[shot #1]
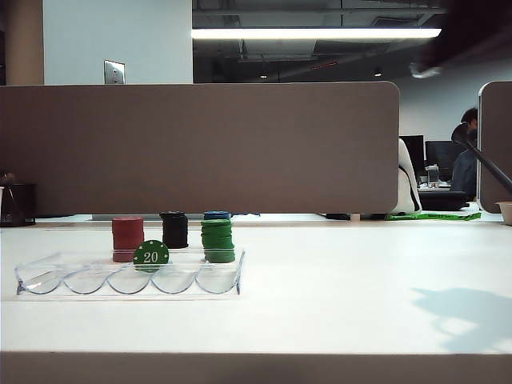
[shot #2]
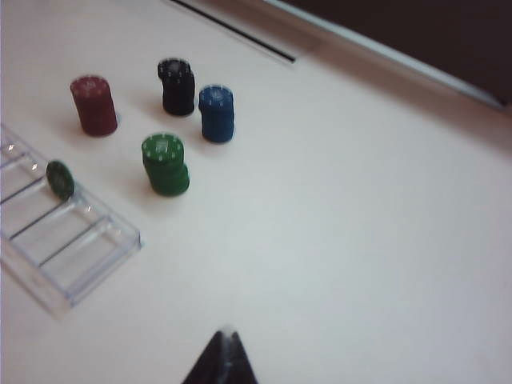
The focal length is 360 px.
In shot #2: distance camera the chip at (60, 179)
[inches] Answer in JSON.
{"answer_in": 13.6}
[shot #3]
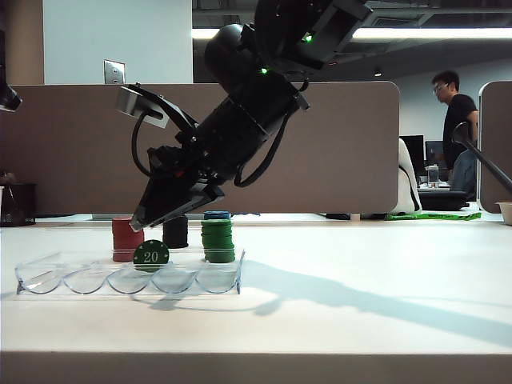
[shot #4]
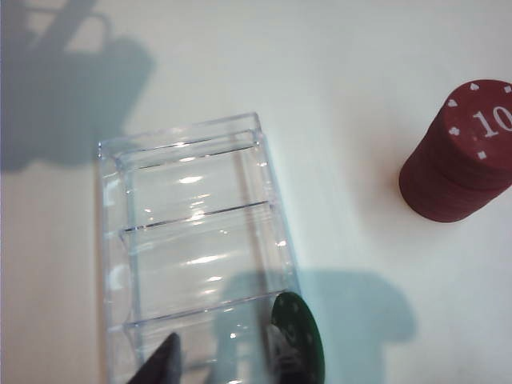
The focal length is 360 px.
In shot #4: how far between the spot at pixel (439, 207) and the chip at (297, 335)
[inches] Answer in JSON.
{"answer_in": 3.3}
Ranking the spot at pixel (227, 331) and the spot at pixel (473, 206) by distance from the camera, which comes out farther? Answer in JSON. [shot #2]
{"answer": "spot at pixel (473, 206)"}
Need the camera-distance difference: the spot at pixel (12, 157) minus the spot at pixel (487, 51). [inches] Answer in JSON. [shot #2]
{"answer_in": -5.7}
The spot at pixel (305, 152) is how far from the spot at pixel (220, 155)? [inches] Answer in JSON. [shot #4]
{"answer_in": 1.8}
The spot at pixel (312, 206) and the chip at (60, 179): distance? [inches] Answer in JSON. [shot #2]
{"answer_in": 9.9}
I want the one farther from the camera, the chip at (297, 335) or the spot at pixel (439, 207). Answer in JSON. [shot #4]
{"answer": "spot at pixel (439, 207)"}
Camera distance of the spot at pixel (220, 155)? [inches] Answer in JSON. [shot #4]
{"answer_in": 7.5}
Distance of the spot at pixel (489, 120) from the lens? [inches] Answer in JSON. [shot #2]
{"answer_in": 21.6}
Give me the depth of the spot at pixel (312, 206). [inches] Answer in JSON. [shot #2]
{"answer_in": 15.6}
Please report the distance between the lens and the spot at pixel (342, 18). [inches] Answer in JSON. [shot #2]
{"answer_in": 24.6}
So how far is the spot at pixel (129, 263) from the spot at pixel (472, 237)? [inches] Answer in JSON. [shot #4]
{"answer_in": 6.3}
